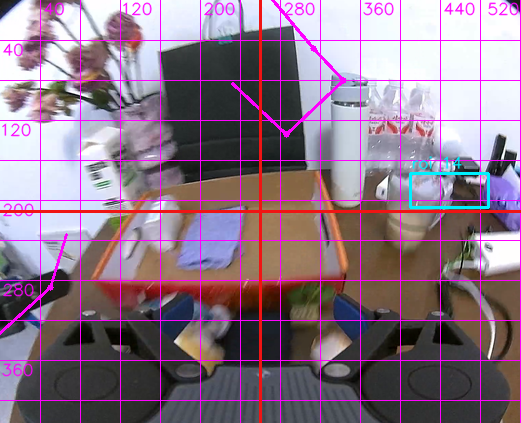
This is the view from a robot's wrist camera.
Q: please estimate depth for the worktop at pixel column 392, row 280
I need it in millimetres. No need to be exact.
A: 302 mm
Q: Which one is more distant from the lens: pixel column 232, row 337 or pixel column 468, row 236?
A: pixel column 468, row 236
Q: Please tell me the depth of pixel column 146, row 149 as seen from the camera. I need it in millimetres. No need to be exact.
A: 469 mm
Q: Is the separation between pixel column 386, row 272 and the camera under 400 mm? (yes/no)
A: yes
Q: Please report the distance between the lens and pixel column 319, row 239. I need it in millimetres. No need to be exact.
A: 380 mm
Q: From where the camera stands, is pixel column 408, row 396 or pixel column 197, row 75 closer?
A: pixel column 408, row 396
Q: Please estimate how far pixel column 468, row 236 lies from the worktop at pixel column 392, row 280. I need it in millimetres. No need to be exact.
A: 178 mm
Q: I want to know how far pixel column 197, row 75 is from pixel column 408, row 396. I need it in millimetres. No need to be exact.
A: 478 mm
